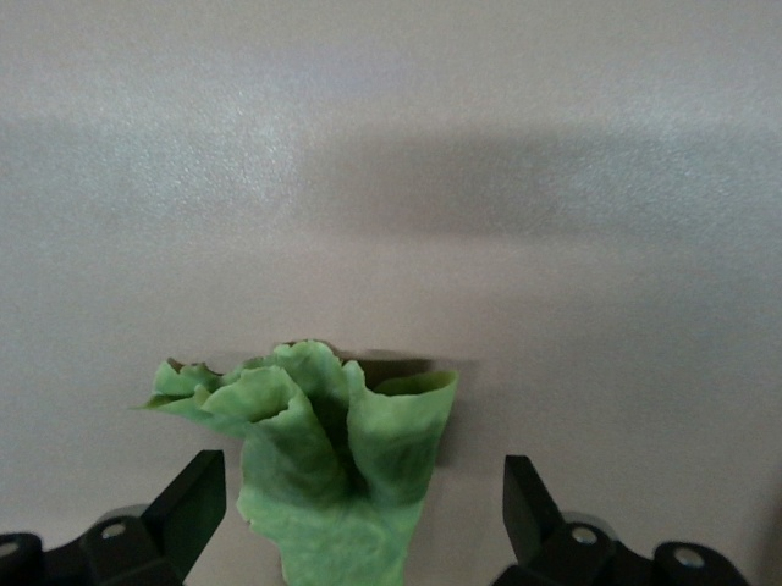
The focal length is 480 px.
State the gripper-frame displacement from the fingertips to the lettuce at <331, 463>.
left 0.010 meters; up 0.009 meters; back 0.009 meters
